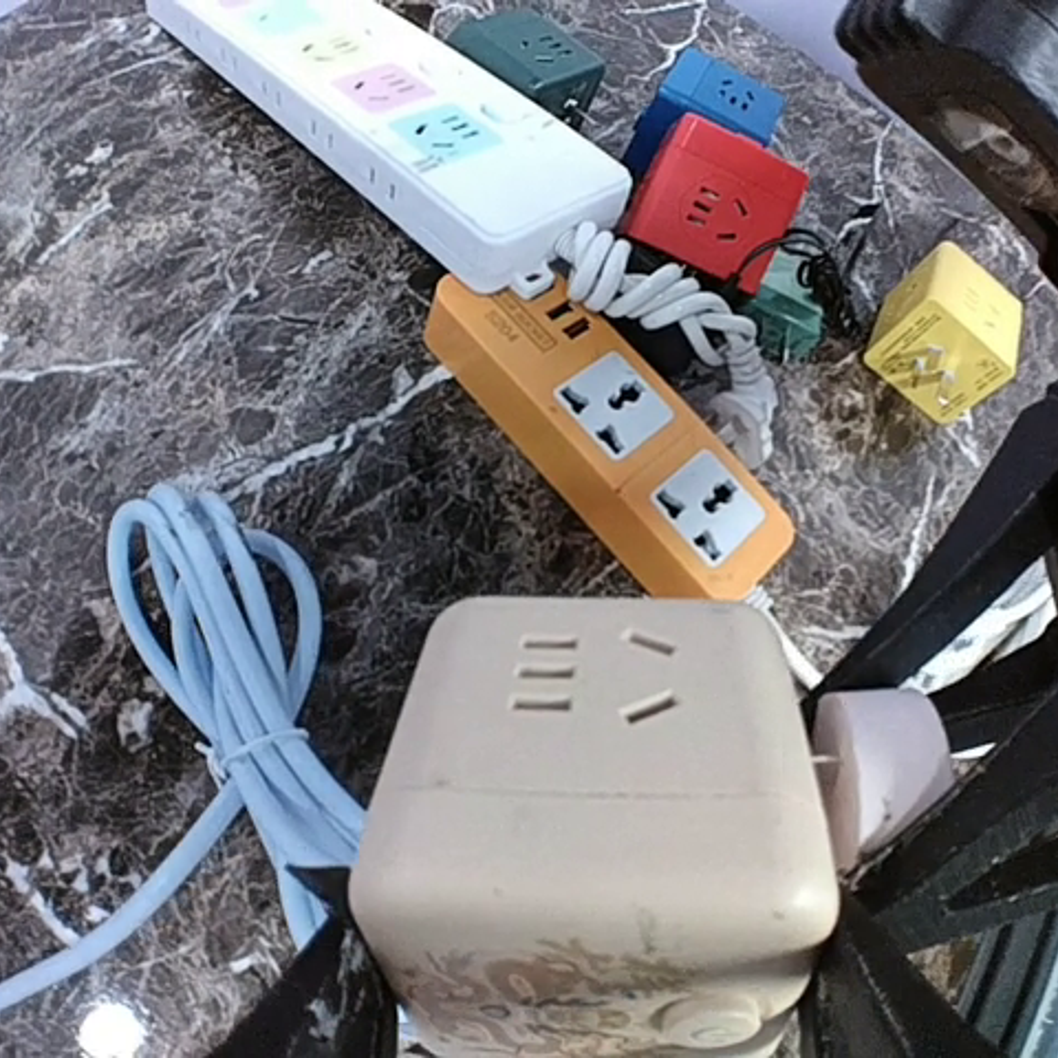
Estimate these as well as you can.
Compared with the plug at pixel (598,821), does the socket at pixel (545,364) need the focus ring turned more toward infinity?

yes

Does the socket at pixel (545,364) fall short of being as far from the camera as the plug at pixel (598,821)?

no

